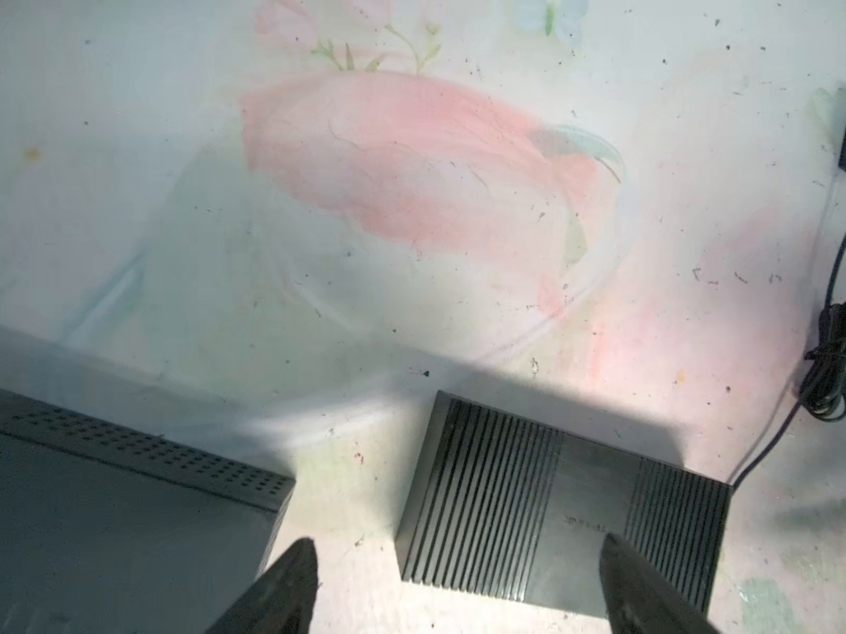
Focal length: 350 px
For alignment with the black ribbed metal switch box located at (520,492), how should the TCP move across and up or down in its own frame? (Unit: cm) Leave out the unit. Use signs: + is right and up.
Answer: [2.7, -2.6]
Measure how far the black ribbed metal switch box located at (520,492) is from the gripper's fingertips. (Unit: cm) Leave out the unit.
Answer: 5.6
